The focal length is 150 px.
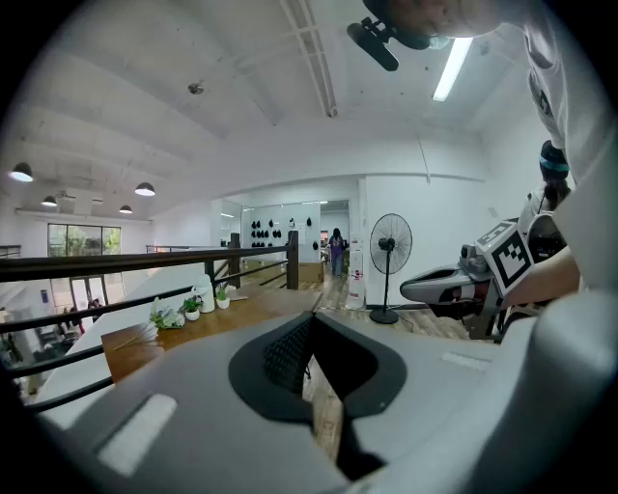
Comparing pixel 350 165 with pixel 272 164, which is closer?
pixel 350 165

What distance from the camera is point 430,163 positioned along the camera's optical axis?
1.822 metres

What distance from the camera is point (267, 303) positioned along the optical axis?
777 millimetres

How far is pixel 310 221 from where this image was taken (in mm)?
4384

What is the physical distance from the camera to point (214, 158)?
114.01 inches

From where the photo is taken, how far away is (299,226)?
4.455 metres

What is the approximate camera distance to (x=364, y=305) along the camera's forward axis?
2.304 m

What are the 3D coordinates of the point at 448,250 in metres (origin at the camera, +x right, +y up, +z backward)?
(2.146, -0.090, -1.814)

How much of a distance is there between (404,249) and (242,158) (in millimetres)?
3429

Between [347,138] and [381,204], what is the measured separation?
129.2cm

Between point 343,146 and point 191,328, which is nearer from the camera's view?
point 191,328

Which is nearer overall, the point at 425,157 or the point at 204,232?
the point at 425,157

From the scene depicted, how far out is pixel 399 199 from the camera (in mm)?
2024

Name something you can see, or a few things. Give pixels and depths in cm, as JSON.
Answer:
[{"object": "white bottle", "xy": [205, 293], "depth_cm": 58.5}, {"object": "table", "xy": [223, 314], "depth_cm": 60.2}]

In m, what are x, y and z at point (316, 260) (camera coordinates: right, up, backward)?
(0.123, -0.457, -4.326)

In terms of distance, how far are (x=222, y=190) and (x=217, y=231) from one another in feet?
3.884

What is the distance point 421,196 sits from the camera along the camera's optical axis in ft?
6.319

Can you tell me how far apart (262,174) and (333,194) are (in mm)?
2243
